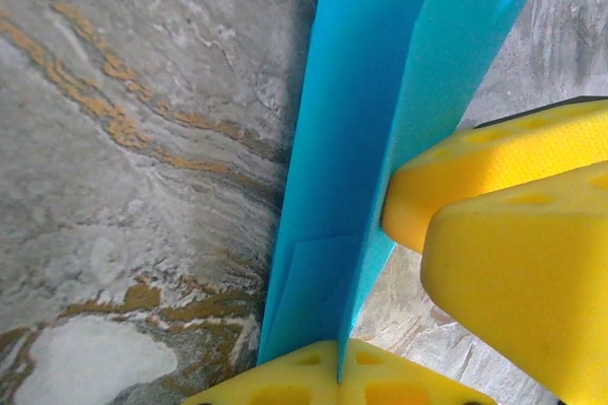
Query: Which direction, up or down in its own view, must the hand go to point right at the folded paper at (355, 121)? Write None for anything that's not in the picture.
Result: For pointing at the folded paper at (355, 121), the required shift in the wrist image is up.
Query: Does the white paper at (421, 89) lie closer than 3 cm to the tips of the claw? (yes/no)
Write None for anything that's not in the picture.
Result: None
